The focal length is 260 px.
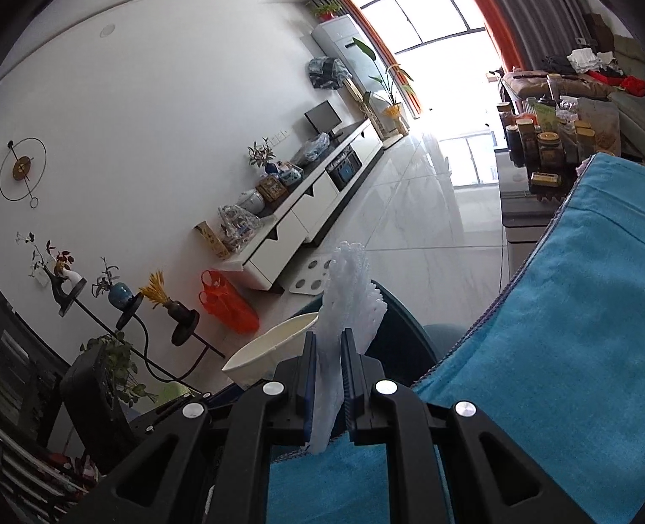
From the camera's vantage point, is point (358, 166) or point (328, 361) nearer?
point (328, 361)

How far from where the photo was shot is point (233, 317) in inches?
56.49

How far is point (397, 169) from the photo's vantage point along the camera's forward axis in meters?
2.13

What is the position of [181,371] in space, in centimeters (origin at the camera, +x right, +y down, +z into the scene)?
(-91.5, 69.2, 138.8)

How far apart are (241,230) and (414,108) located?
276.0 cm

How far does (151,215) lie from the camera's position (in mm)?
1340

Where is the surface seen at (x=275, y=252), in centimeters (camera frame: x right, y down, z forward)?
(-28.9, -6.2, 158.7)

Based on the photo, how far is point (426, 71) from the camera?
2.65 m

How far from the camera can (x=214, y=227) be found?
1.64 meters

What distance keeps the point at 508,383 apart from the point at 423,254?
3.996 feet

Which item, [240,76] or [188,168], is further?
[240,76]

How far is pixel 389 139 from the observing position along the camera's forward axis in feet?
8.69

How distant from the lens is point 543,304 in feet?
0.35

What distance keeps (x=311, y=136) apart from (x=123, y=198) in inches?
68.67

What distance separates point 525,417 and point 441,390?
0.05 meters

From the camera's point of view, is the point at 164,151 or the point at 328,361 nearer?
the point at 328,361

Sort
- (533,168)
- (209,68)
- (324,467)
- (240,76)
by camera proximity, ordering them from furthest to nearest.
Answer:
(240,76), (209,68), (533,168), (324,467)

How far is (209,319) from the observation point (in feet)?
5.08

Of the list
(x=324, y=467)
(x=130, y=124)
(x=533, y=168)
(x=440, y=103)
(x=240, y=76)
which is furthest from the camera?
(x=440, y=103)

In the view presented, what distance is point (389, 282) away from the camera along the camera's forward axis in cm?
121.9

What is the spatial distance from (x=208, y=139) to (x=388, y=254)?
1.46 m

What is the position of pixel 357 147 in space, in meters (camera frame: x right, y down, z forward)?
(0.316, -1.059, 2.207)

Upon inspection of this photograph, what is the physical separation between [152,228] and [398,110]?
2746mm
